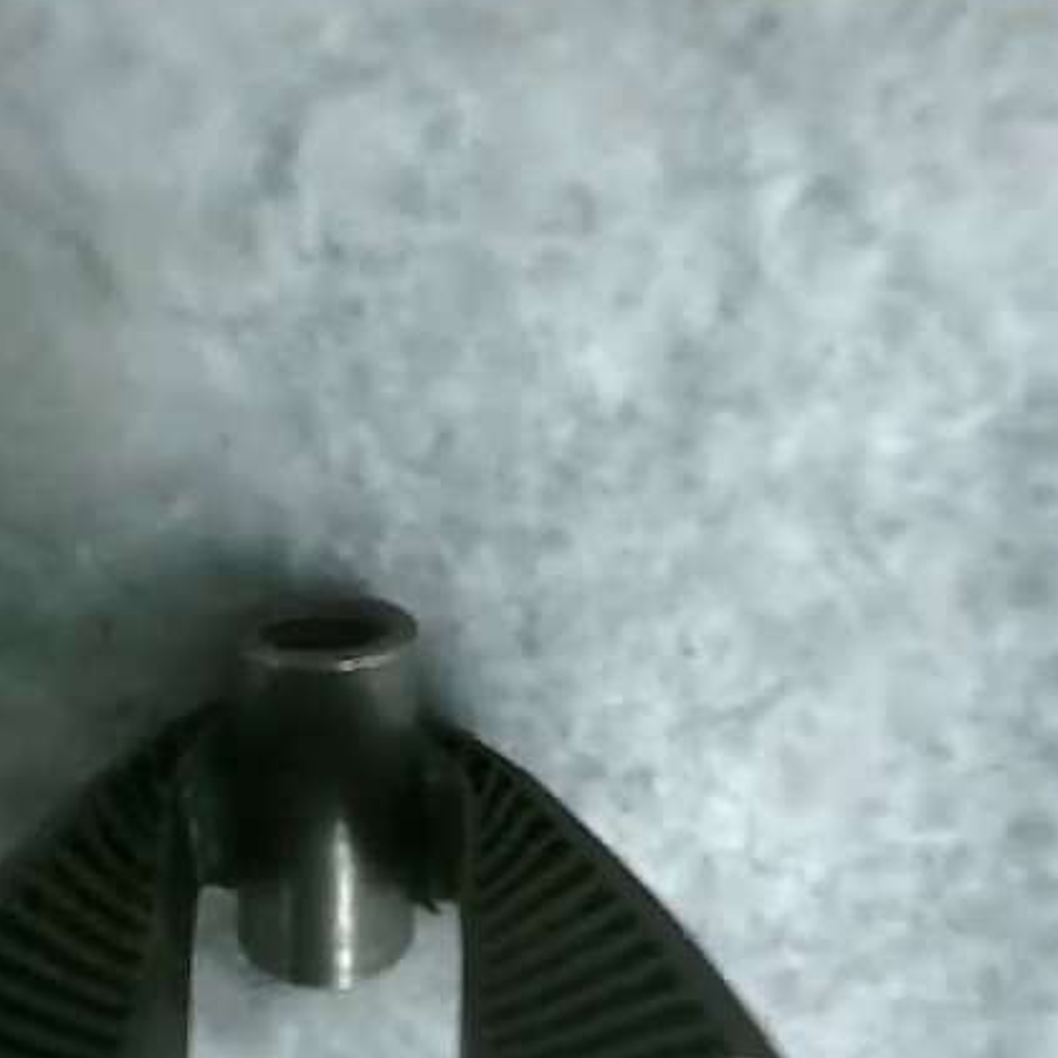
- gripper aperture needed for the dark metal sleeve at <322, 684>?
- ~1.7 centimeters
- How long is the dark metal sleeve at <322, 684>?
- ~3.4 centimeters
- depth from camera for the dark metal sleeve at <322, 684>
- ~9.7 centimeters
